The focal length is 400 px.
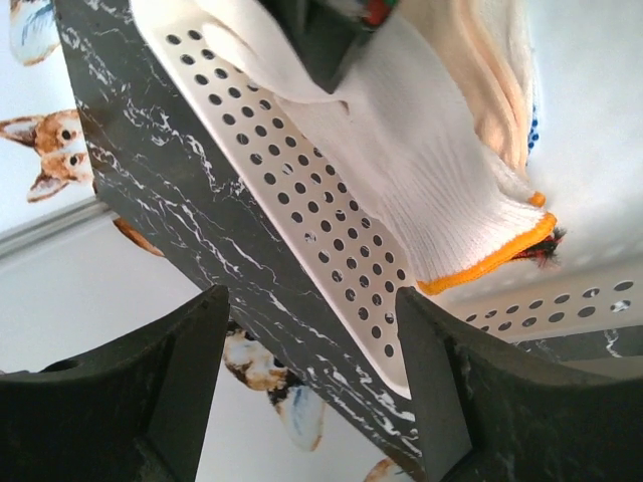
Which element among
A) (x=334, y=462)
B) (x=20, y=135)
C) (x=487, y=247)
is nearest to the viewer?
(x=487, y=247)

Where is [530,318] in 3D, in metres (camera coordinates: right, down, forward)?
(0.120, 0.041, 0.217)

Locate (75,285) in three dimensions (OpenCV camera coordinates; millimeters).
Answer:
(-376, 65, 616)

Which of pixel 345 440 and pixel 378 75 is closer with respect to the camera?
pixel 378 75

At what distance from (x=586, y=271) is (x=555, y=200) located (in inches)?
1.73

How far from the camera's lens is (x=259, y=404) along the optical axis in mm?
549

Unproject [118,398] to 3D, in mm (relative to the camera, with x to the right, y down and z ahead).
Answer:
(-34, 26, 67)

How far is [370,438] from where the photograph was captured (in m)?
0.47

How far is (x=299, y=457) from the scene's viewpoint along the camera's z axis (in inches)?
20.06

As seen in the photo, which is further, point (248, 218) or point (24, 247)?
point (24, 247)

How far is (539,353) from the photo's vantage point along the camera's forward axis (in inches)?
10.43

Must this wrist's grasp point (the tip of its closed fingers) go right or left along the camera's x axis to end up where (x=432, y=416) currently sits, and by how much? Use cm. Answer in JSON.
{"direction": "right", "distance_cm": 3.2}

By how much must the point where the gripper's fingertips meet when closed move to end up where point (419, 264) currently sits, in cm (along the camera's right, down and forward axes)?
(5.8, -0.8, 6.3)

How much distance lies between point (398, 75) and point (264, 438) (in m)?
0.49

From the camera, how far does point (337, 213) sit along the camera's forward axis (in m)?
0.26

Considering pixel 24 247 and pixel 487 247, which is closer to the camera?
pixel 487 247

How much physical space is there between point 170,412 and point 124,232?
0.69m

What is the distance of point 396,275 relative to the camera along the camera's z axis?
274 mm

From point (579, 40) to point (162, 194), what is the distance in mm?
466

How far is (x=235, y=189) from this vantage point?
40.0 cm

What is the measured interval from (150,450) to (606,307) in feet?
0.67

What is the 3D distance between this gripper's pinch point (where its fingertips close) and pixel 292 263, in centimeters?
25.0

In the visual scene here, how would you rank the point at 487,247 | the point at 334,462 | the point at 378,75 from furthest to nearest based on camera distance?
the point at 334,462
the point at 487,247
the point at 378,75

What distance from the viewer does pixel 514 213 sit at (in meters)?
0.17

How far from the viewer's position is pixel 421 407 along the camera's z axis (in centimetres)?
11.3

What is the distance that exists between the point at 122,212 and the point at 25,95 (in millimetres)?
201

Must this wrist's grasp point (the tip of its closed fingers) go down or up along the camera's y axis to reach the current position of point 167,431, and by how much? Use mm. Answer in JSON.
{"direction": "down", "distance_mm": 24}
